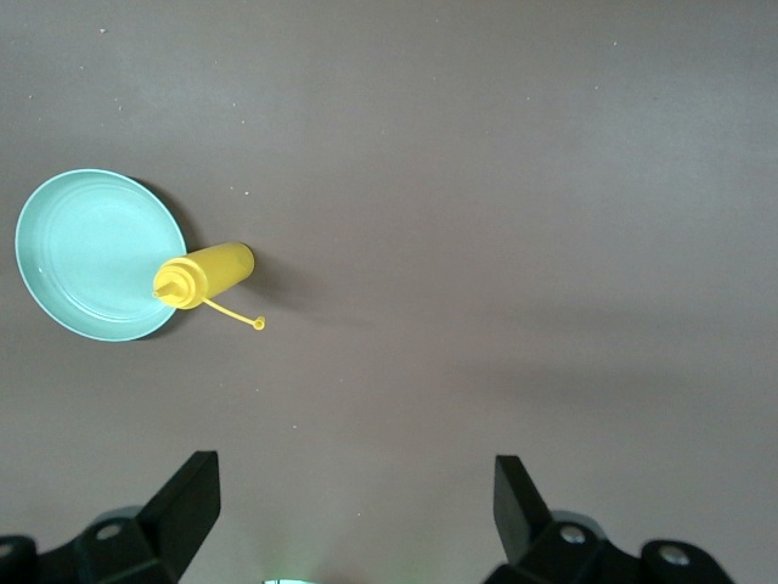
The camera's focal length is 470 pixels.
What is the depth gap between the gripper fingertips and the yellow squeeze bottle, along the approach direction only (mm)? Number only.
254
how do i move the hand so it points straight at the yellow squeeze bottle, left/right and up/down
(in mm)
165 to the left / 43 up
